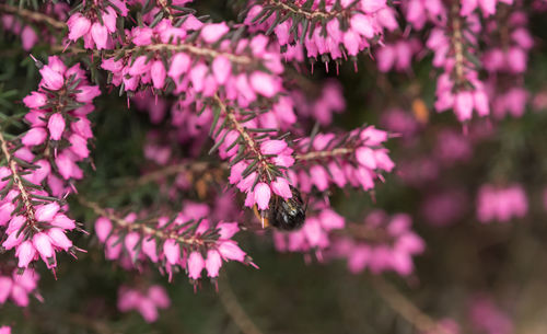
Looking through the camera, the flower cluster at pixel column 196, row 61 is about 213 mm away.
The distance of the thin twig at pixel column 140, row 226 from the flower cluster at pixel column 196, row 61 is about 72 mm.
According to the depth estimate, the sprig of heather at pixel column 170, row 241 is 250 mm from the camera.
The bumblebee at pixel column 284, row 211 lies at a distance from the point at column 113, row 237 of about 64 mm.
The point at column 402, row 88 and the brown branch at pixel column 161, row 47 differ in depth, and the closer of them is the brown branch at pixel column 161, row 47.
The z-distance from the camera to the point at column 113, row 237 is 271 mm.
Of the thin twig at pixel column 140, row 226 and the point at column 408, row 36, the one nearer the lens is the thin twig at pixel column 140, row 226.
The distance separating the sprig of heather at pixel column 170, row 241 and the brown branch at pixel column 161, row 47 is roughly 62 mm.
